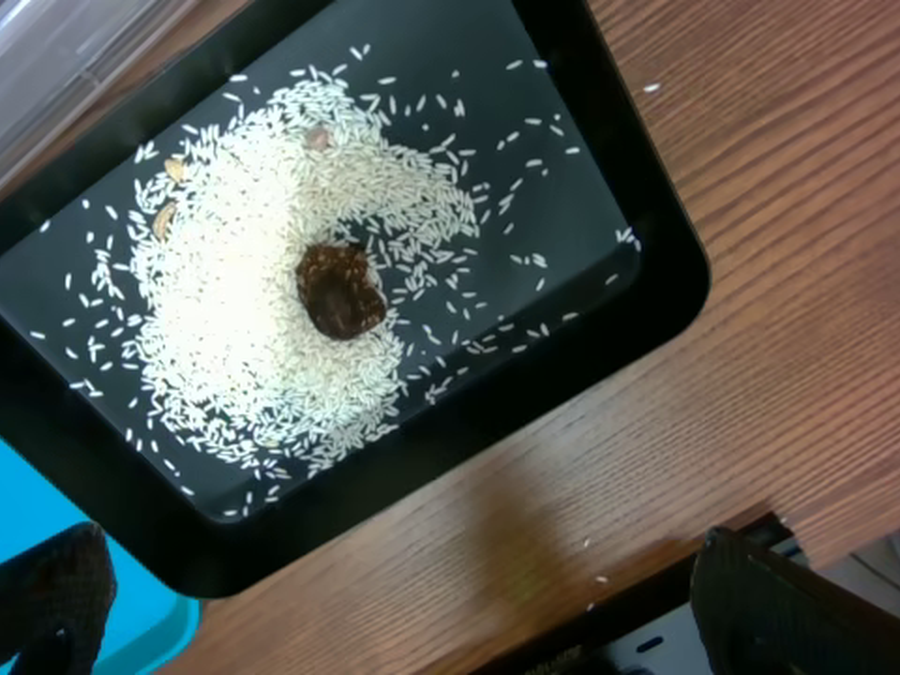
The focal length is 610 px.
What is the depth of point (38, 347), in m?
0.271
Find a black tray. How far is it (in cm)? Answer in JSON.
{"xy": [593, 169], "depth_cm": 25.8}
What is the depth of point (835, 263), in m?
0.285
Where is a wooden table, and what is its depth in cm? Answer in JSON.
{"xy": [855, 375], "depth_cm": 31.0}
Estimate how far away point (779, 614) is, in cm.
7.4
